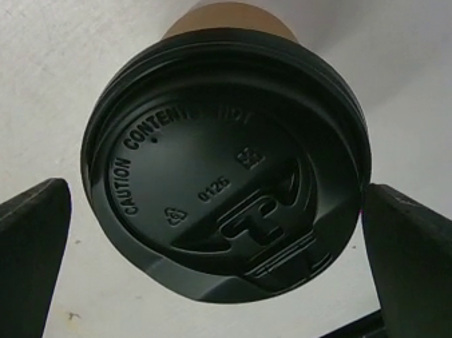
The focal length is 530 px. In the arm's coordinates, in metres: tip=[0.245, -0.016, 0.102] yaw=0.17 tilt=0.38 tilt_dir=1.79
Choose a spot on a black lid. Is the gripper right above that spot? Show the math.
Black lid: at (225, 148)
Spot straight below the gripper: (214, 189)
Error right in the image ≈ 0.002 m
Error up in the image ≈ 0.014 m
Image right, in the arm's axes = (cos(yaw), sin(yaw)) = (cos(0.17), sin(0.17)) = (0.986, 0.169)
Image up, in the arm's axes = (-sin(yaw), cos(yaw)) = (-0.169, 0.986)
Move = error right * image right + error up * image up = 0.002 * (0.986, 0.169) + 0.014 * (-0.169, 0.986) = (0.000, 0.014) m
Goal = tip + move = (0.245, -0.016) + (0.000, 0.014) = (0.245, -0.002) m
Length of the move = sqrt(0.000^2 + 0.014^2) = 0.014 m
Lined up (within 0.02 m)? 0.014 < 0.02, so yes
